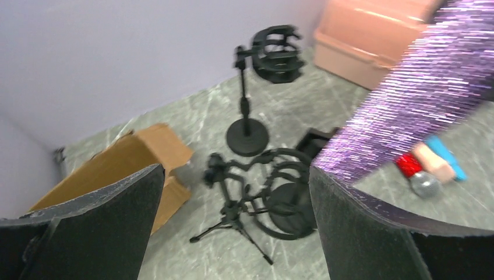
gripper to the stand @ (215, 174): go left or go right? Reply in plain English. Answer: Aligning the TCP with the stand @ (215, 174) requires a shift to the left.
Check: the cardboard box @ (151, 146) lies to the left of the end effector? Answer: yes
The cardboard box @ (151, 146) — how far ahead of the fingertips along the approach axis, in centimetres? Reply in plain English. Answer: The forward distance from the fingertips along the tool axis to the cardboard box @ (151, 146) is 21.7 centimetres.
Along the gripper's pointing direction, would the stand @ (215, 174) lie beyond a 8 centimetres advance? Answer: no
